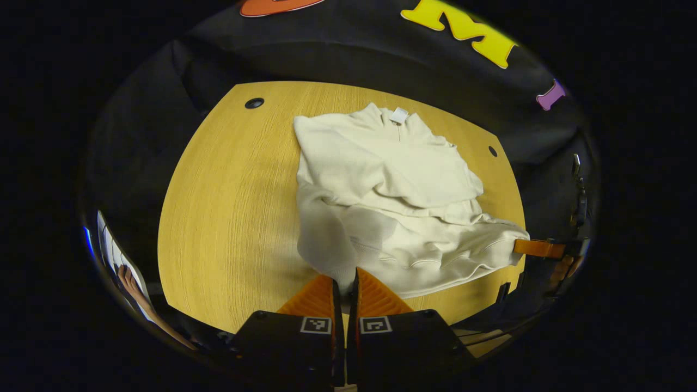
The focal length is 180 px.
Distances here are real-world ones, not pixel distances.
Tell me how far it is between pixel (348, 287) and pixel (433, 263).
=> roughly 0.155 metres
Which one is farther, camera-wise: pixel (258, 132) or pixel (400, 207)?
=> Pixel (258, 132), by depth.
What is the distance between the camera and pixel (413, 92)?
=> It's 0.455 metres away.
